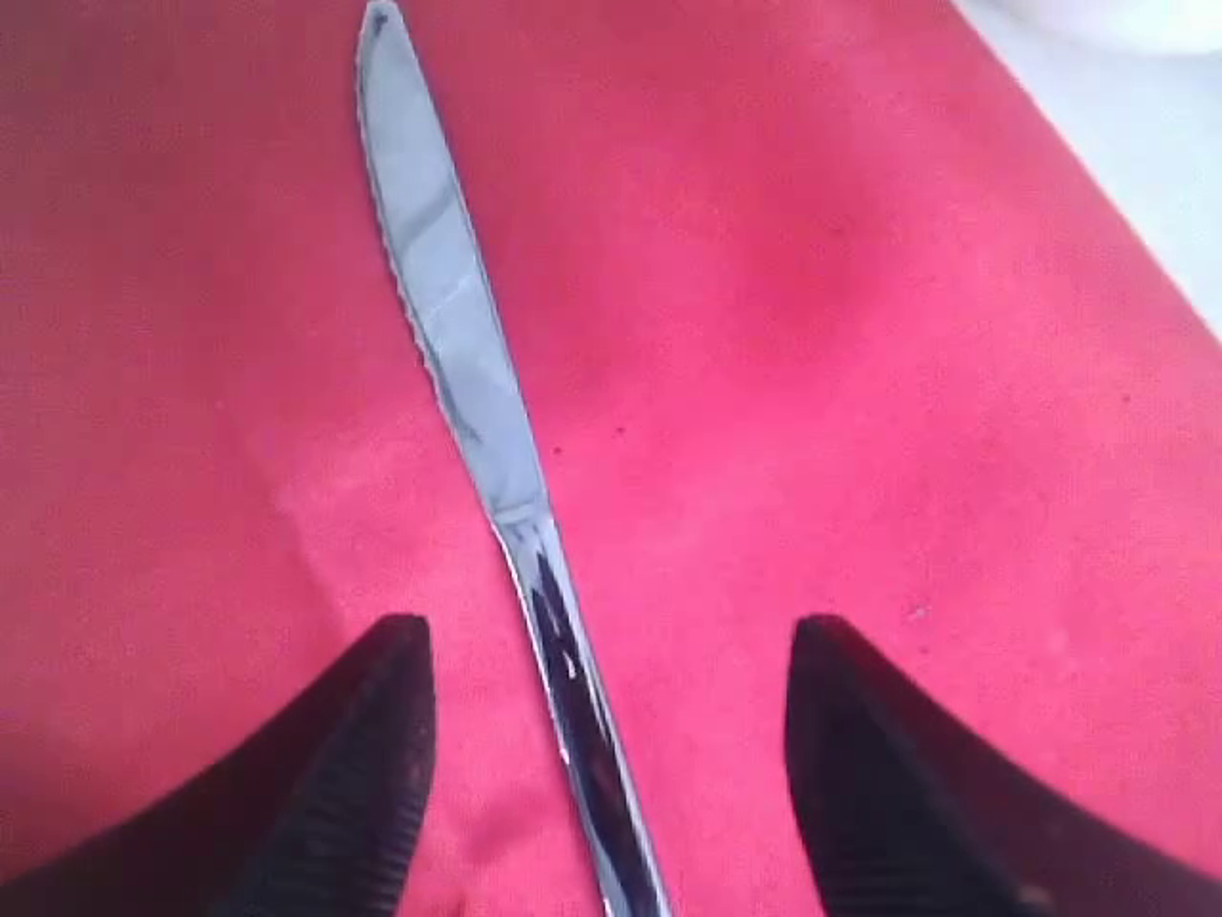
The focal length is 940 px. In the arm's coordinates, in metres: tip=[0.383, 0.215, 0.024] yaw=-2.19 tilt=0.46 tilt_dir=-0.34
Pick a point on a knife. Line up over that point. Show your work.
Knife: at (480, 402)
Where the gripper would land: (642, 640)
Error right in the image: about -0.029 m
Error up in the image: about 0.041 m
Image right, in the arm's axes = (cos(yaw), sin(yaw)) = (cos(-2.19), sin(-2.19)) = (-0.580, -0.814)
Image up, in the arm's axes = (-sin(yaw), cos(yaw)) = (0.814, -0.580)
Move = error right * image right + error up * image up = -0.029 * (-0.580, -0.814) + 0.041 * (0.814, -0.580) = (0.050, 0.000) m
Target = tip + move = (0.383, 0.215) + (0.050, 0.000) = (0.433, 0.215) m
Distance to move = sqrt(0.050^2 + 0.000^2) = 0.050 m
Lined up to begin with (within 0.02 m)? 0.050 >= 0.02, so no
